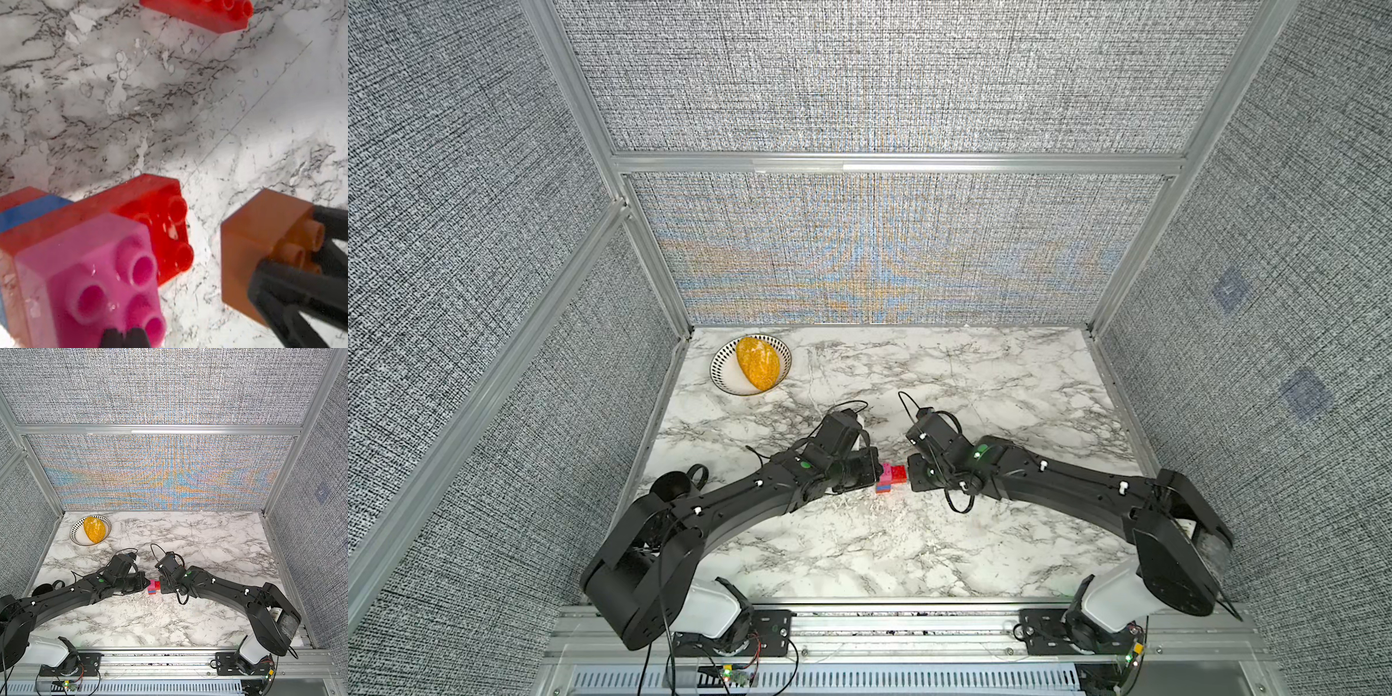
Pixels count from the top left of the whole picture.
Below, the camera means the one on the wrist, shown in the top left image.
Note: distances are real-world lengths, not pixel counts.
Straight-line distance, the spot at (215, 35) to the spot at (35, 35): 0.110 metres.
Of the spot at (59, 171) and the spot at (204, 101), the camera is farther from the spot at (204, 101).
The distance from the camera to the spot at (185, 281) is 0.231 metres.
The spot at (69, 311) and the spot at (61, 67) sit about 0.101 metres from each other.
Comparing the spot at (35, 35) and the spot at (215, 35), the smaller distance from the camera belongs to the spot at (35, 35).
